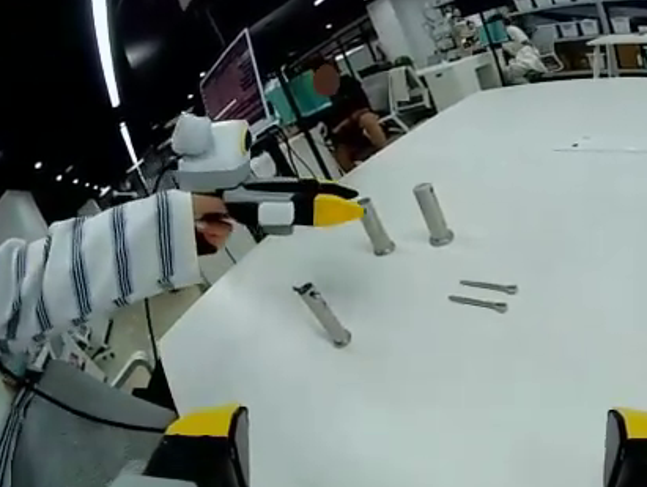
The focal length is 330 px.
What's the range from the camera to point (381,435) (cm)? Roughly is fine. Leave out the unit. 19
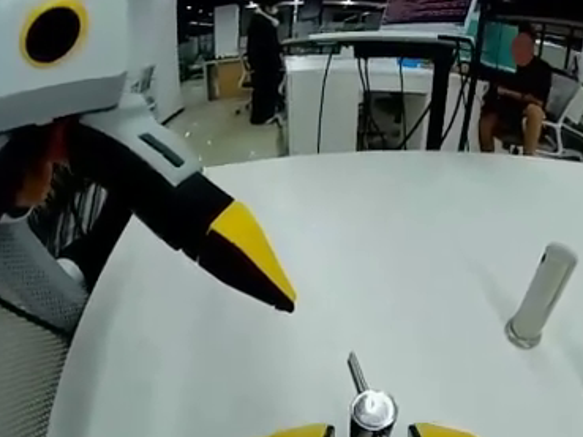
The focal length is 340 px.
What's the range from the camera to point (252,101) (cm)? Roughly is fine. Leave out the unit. 346
